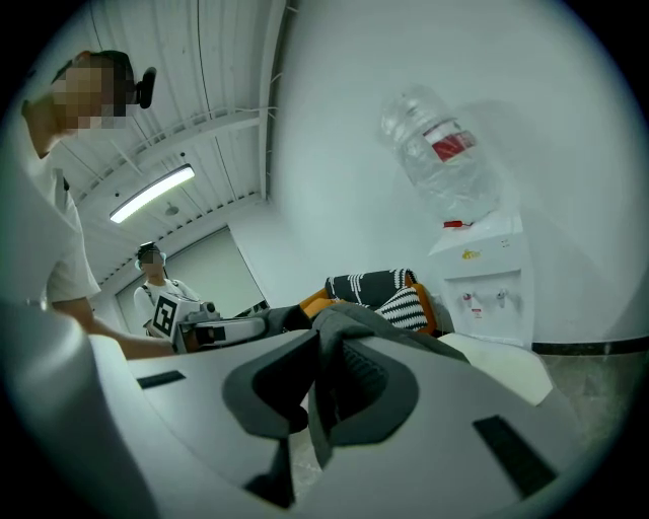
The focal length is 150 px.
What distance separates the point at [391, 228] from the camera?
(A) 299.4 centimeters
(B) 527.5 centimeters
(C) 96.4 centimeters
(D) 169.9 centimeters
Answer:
C
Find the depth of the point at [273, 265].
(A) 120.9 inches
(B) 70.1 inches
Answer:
A
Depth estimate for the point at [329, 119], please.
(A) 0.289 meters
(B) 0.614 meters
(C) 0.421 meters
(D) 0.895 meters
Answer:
D
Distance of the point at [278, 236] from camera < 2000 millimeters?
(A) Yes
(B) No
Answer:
B
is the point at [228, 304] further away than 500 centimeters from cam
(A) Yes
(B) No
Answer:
B
